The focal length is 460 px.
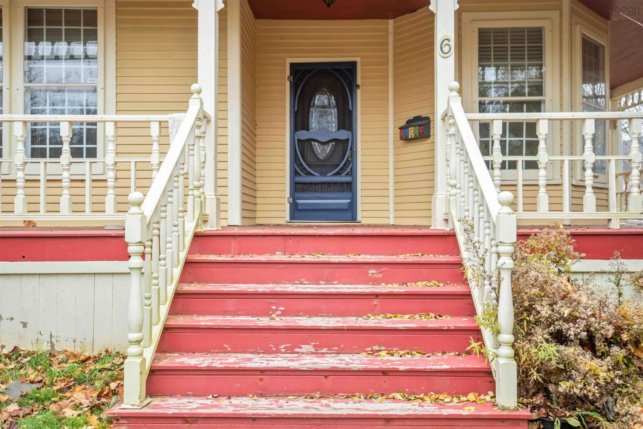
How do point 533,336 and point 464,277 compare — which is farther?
point 464,277

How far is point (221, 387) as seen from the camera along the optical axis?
2467mm

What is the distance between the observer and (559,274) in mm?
2949

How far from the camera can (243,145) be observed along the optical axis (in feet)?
16.5

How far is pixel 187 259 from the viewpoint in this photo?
10.5 feet

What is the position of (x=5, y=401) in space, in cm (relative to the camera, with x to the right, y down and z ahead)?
(-187, 111, 274)

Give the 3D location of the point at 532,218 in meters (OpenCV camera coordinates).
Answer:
(1.71, 0.03, 3.77)

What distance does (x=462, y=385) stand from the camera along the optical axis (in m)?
2.44

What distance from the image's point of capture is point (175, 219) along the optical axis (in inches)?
116

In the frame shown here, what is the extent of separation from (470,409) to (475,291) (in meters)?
0.78

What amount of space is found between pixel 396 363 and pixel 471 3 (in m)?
4.37

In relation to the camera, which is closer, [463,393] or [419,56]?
[463,393]

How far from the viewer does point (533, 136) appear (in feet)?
17.2

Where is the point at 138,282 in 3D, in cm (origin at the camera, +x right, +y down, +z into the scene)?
(-93, 34, 235)

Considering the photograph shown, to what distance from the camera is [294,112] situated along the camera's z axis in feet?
18.8

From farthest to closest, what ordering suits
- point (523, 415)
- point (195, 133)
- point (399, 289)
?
1. point (195, 133)
2. point (399, 289)
3. point (523, 415)

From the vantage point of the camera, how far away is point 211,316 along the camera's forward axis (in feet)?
9.53

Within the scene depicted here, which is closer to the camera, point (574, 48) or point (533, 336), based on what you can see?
point (533, 336)

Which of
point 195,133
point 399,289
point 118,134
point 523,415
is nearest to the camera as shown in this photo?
point 523,415

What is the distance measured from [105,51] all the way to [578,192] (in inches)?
219

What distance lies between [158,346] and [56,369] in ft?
3.23

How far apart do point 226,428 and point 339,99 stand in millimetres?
4375

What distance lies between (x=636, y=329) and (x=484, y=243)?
0.94 m
